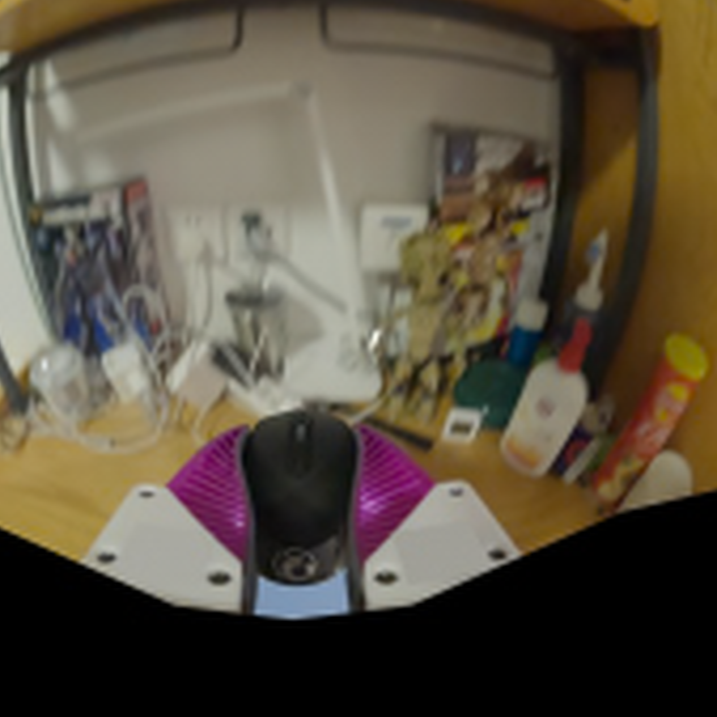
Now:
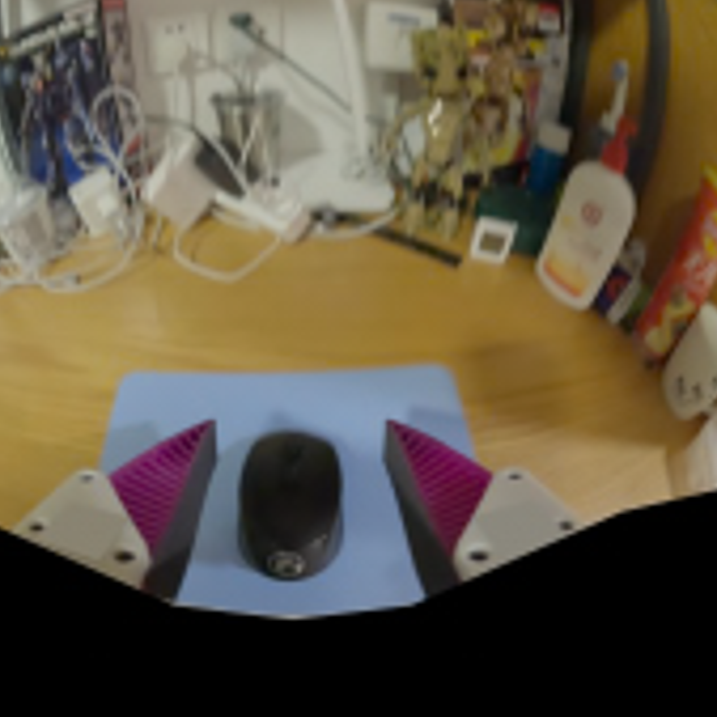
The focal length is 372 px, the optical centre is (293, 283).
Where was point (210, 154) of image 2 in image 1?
[225, 359]
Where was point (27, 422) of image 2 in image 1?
[74, 551]
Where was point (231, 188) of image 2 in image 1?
[242, 382]
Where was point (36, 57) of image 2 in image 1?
[67, 231]
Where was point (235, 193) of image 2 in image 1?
[246, 387]
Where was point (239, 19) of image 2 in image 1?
[249, 217]
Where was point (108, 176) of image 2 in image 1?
[136, 352]
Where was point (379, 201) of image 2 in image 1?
[368, 391]
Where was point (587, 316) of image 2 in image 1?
[543, 481]
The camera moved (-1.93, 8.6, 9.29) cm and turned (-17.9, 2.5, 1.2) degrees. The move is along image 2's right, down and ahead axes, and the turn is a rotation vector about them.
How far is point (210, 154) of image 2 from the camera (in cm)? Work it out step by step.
In image 1: (225, 359)
Lens distortion: too large to triangulate
Depth ≈ 36.9 cm
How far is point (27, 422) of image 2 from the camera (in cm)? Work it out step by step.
In image 1: (74, 551)
Lens distortion: too large to triangulate
Depth ≈ 23.8 cm
